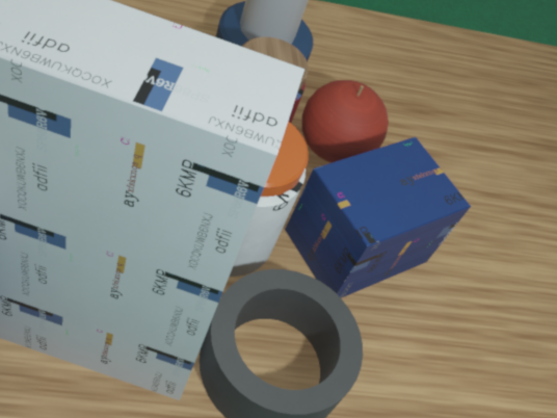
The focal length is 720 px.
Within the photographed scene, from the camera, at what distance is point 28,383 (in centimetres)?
48.2

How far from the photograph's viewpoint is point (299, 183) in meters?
0.509

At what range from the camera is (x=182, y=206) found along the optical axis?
0.331 m

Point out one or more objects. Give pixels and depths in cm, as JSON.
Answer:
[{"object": "box", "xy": [75, 156], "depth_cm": 32.1}]

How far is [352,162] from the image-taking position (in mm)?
559

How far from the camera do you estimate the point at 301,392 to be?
1.567 ft

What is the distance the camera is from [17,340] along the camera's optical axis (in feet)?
1.606

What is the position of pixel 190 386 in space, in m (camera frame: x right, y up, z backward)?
(-0.063, -0.126, -0.510)

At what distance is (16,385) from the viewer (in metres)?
0.479

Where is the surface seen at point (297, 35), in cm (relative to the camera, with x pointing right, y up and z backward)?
(1.9, 17.3, -71.3)

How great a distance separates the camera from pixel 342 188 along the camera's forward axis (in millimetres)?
541
